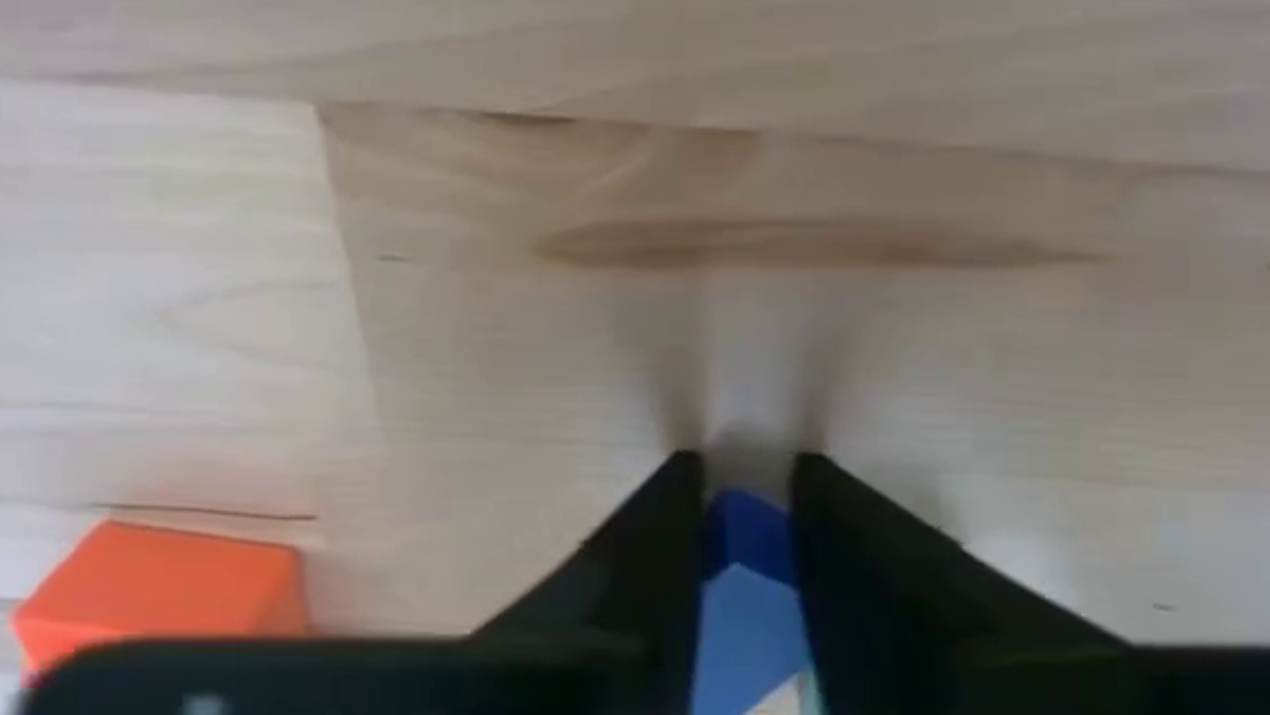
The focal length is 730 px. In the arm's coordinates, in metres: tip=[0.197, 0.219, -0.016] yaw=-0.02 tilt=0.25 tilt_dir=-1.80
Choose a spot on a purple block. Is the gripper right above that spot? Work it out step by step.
Purple block: at (740, 540)
Where the gripper would land: (753, 472)
Offset right in the picture ≈ -0.002 m
Offset up in the picture ≈ 0.001 m
Picture right, in the arm's axes = (cos(yaw), sin(yaw)) = (cos(-0.02), sin(-0.02)) = (1.000, -0.020)
Picture up, in the arm's axes = (-sin(yaw), cos(yaw)) = (0.020, 1.000)
Move = offset right × picture right + offset up × picture up = -0.002 × (1.000, -0.020) + 0.001 × (0.020, 1.000) = (-0.002, 0.001) m
Goal = tip + move = (0.197, 0.219) + (-0.002, 0.001) = (0.195, 0.220) m
Distance to move = √((-0.002)² + 0.001²) = 0.002 m
Lined up (within 0.02 m)? 0.002 < 0.02, so yes
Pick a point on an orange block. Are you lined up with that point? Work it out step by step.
Orange block: at (158, 592)
Where the gripper would land: (753, 472)
Offset right in the picture ≈ -0.088 m
Offset up in the picture ≈ -0.013 m
Picture right, in the arm's axes = (cos(yaw), sin(yaw)) = (cos(-0.02), sin(-0.02)) = (1.000, -0.020)
Picture up, in the arm's axes = (-sin(yaw), cos(yaw)) = (0.020, 1.000)
Move = offset right × picture right + offset up × picture up = -0.088 × (1.000, -0.020) + (-0.013) × (0.020, 1.000) = (-0.088, -0.011) m
Goal = tip + move = (0.197, 0.219) + (-0.088, -0.011) = (0.109, 0.208) m
Distance to move = √((-0.088)² + (-0.011)²) = 0.089 m
Lined up (within 0.02 m)? 0.089 ≥ 0.02, so no
